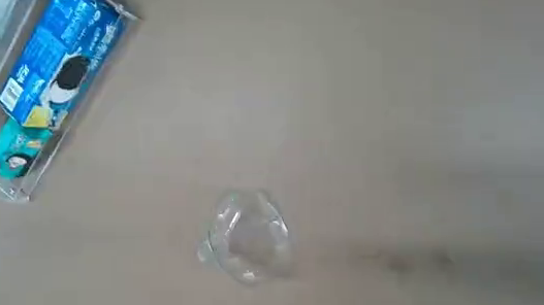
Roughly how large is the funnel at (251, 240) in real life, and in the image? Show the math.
Actual size ≈ 11.3 cm
Edges: (235, 279), (269, 199)
Size in pixels = sqrt((269 - 235)^2 + (279 - 199)^2) = 87 px
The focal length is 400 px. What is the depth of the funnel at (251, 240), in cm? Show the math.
Distance = focal length * actual size / size in pixels = 400 * 11.3 / 87 = 52.0 cm
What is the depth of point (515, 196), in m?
0.408
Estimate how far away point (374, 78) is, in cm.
43.2
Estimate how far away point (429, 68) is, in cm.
41.4
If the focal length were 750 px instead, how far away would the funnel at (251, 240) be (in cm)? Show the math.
Distance = focal length * actual size / size in pixels = 750 * 11.3 / 87 = 97.4 cm
